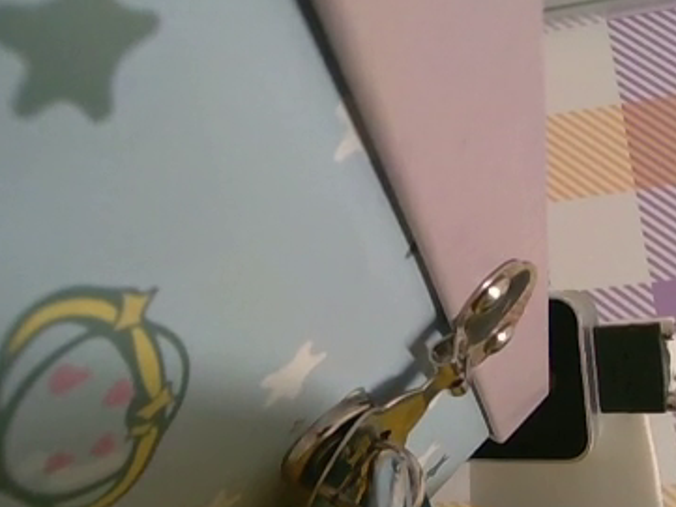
what depth is pixel (592,73) at
70.9 cm
what depth is pixel (633,163) at
67.7 cm
what depth is pixel (587,459) at
18.7 cm
what depth is pixel (598,189) at
68.0 cm
what depth is pixel (515,292) at
10.5 cm
what depth is pixel (628,257) at
65.6 cm
Work out how far pixel (600,171) is from the camera's viewpoint.
68.3 cm
